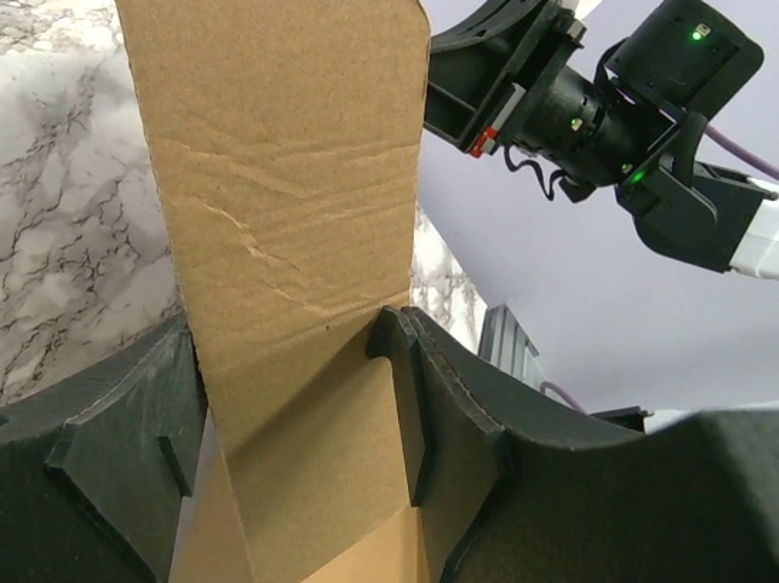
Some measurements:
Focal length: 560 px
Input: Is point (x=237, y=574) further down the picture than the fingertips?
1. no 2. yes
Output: 2
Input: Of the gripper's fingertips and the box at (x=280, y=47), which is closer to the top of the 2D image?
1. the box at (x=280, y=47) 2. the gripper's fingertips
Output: 1
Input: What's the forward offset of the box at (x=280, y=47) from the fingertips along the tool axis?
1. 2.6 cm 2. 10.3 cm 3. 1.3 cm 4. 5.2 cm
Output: 3
